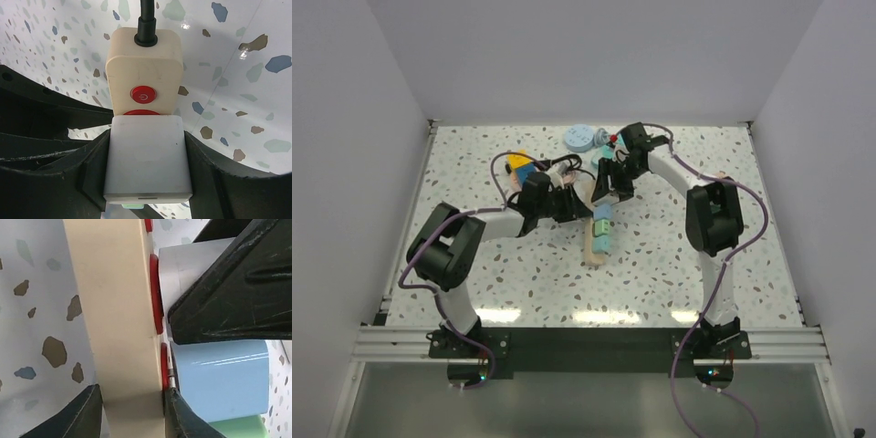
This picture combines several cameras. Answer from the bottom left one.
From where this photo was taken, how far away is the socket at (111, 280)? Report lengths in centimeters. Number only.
12.0

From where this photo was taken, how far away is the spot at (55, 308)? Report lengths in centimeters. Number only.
18.5

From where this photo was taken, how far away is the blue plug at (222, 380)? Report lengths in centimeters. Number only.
14.0

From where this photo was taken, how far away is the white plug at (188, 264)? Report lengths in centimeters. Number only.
12.6

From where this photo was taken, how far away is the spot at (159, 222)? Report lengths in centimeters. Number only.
25.0

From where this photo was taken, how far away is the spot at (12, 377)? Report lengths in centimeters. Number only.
16.7

